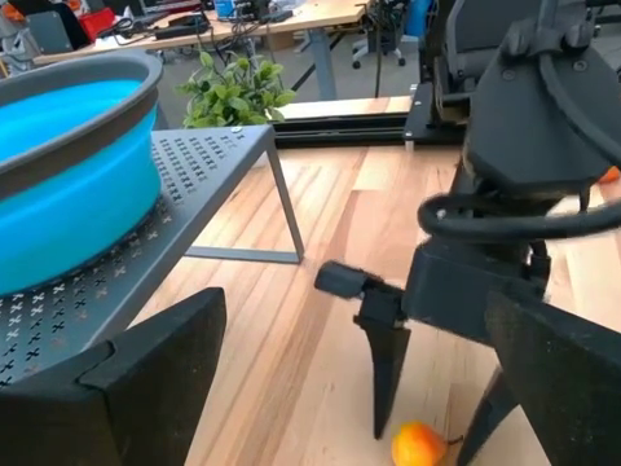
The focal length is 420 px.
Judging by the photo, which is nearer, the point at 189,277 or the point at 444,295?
the point at 444,295

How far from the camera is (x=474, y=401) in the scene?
28.9 centimetres

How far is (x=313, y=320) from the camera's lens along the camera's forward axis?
377mm

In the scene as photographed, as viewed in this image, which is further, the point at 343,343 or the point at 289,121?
the point at 289,121

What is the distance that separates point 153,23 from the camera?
2.250 meters

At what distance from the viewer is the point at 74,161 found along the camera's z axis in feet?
0.618

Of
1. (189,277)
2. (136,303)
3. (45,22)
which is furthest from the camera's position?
(45,22)

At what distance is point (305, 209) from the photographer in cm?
52.1

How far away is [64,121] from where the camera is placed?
0.297 meters

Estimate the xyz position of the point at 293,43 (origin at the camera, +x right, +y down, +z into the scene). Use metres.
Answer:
(-0.142, -1.550, 3.438)

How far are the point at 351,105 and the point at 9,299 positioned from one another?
0.620 meters

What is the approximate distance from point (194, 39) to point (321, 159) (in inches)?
63.80

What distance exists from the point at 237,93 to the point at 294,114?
0.718ft

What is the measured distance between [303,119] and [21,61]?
2.483 metres

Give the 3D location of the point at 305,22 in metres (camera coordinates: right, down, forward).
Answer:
(-0.018, -0.874, 1.746)

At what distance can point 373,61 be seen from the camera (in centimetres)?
347.8

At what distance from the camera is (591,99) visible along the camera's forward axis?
0.165 m

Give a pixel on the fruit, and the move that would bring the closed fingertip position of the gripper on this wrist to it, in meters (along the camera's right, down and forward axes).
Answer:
[418, 444], offset (0.053, 0.109, 0.143)
